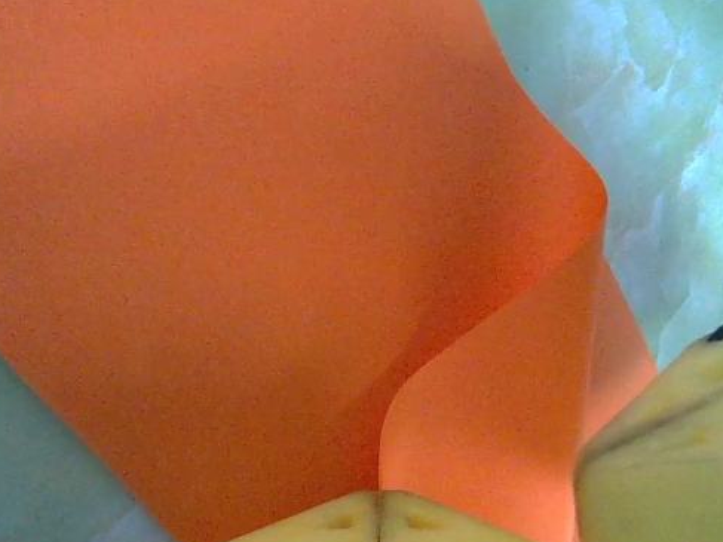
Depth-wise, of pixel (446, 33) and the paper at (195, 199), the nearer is the paper at (195, 199).
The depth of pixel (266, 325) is 8.6 cm.
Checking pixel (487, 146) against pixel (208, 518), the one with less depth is pixel (208, 518).
